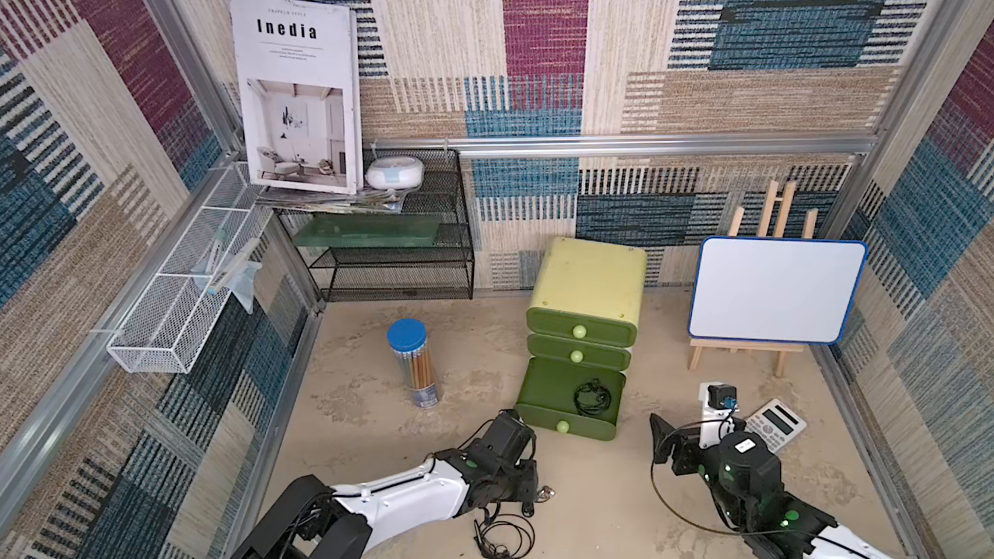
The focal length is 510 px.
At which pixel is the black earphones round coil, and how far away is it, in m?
(591, 397), 1.033 m
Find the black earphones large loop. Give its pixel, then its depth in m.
(577, 392), 1.035 m
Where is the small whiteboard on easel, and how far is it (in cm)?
(751, 293), 99.6 cm
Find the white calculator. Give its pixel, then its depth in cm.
(778, 426), 98.1 cm
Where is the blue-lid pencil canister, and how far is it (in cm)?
(407, 338), 88.7 cm
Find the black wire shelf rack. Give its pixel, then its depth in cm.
(422, 250), 116.8 cm
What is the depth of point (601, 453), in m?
0.96
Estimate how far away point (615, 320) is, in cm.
88.1
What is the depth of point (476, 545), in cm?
85.4
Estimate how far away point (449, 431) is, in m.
1.01
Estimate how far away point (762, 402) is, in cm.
103.0
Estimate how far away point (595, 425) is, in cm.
93.8
